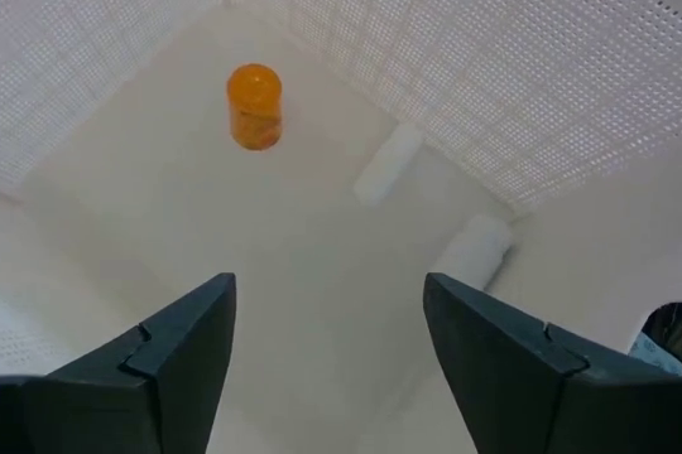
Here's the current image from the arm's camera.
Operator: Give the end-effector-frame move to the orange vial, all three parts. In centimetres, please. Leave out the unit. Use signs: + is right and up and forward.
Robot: (-4.4, +3.4, +19.6)
